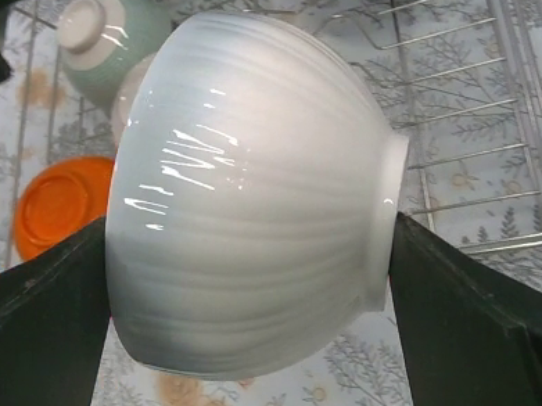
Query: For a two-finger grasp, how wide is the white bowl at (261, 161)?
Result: Close to 2.7 inches.
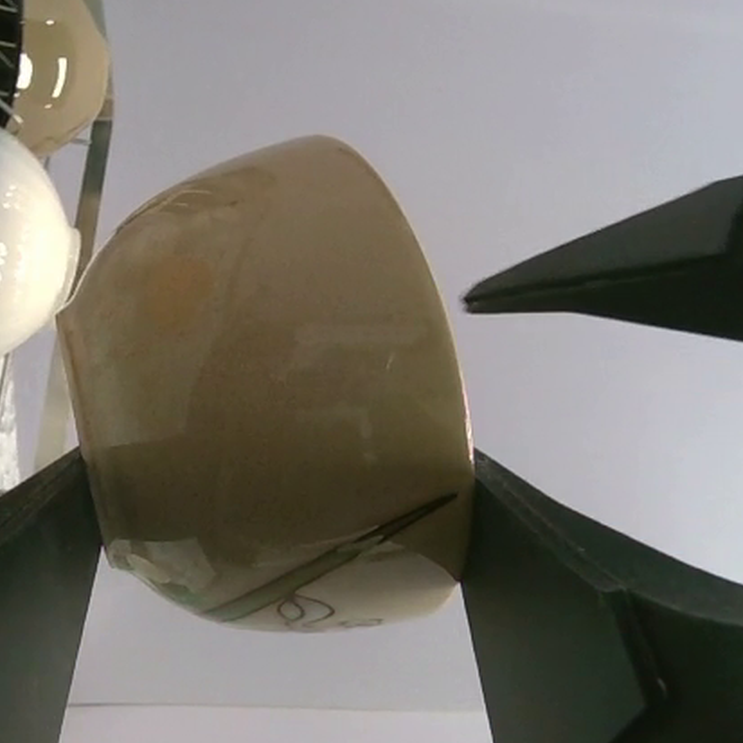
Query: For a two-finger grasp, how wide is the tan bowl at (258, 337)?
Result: Close to 2.8 inches.
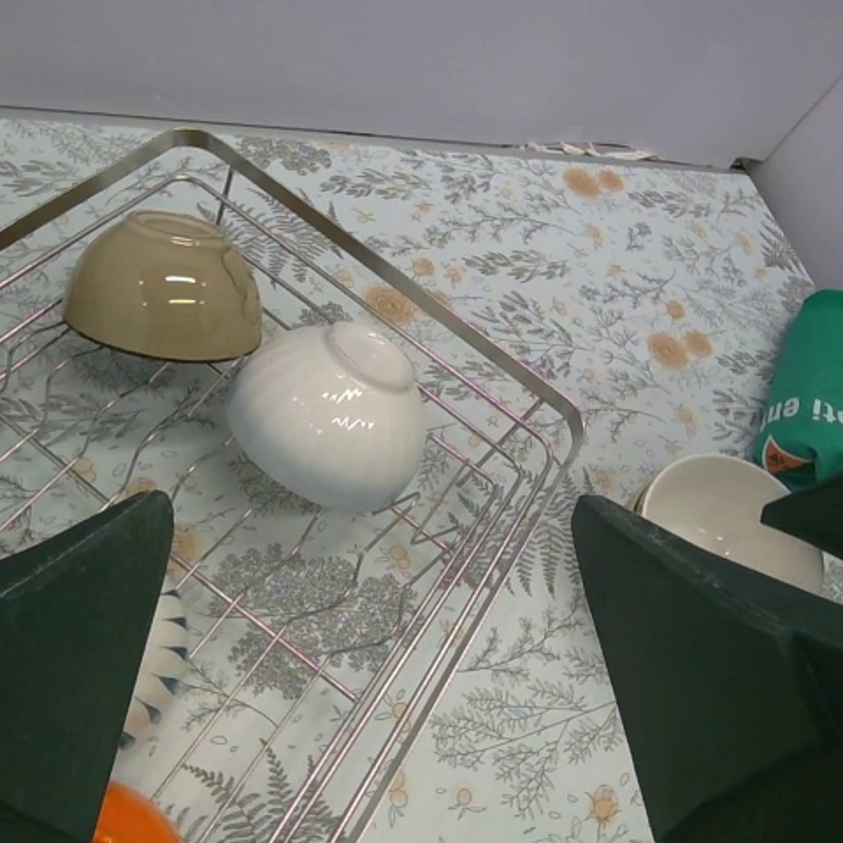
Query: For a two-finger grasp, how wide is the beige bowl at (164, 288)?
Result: Close to 3.8 inches.
